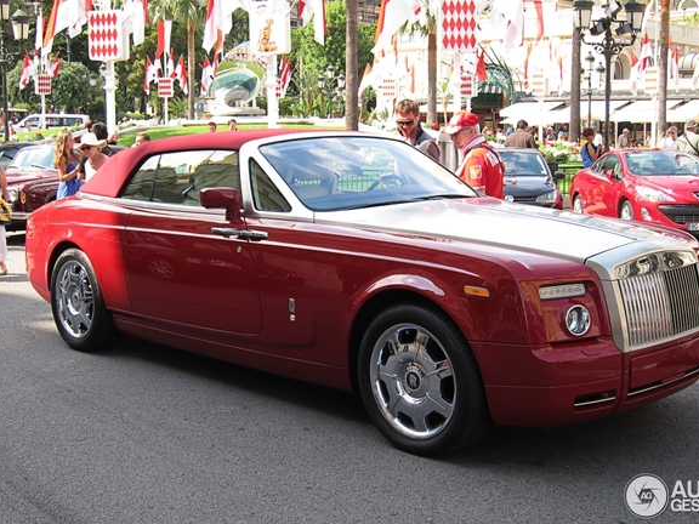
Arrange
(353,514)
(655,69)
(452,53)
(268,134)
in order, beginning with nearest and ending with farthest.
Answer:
(353,514), (268,134), (452,53), (655,69)

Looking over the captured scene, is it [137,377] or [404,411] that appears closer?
[404,411]

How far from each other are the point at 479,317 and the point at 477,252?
1.04 ft

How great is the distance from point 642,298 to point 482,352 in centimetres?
83

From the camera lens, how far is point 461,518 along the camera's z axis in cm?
417

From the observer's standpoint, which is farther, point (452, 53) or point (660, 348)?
point (452, 53)

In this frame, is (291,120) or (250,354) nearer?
(250,354)

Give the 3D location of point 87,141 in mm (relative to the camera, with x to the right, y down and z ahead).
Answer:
(-2922, -1349, 10927)

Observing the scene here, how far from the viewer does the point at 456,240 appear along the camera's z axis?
489cm

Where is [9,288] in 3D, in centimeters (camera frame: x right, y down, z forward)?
(-389, 30, 1117)

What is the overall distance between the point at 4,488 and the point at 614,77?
78.2m

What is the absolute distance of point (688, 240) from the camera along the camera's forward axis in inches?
212

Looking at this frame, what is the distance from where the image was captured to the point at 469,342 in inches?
184

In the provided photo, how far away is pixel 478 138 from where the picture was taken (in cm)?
859

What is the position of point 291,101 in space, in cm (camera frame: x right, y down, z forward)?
(-466, -1301, 7922)

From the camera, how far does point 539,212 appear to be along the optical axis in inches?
222

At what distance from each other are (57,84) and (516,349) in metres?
78.2

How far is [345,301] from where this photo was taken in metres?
5.22

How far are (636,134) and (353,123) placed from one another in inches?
1815

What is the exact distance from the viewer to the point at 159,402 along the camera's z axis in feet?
20.0

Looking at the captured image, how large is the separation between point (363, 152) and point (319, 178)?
17.5 inches

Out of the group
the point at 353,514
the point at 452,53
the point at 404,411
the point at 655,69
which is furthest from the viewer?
the point at 655,69

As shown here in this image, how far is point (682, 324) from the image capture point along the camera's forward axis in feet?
16.3
